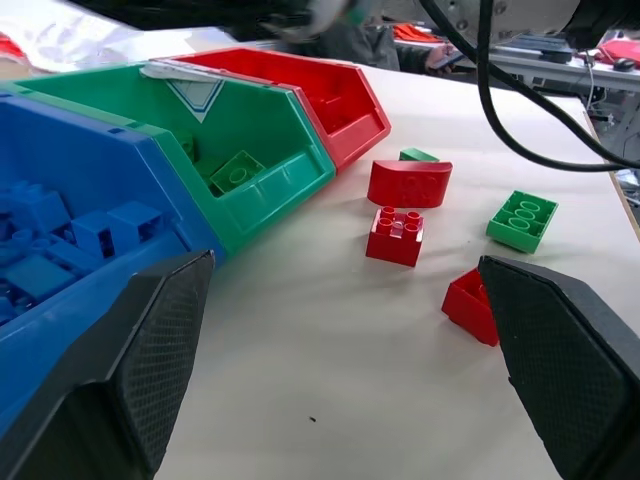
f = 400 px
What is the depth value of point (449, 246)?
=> 10.3 inches.
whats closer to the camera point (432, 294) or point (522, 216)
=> Point (432, 294).
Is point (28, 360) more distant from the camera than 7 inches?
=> Nope.
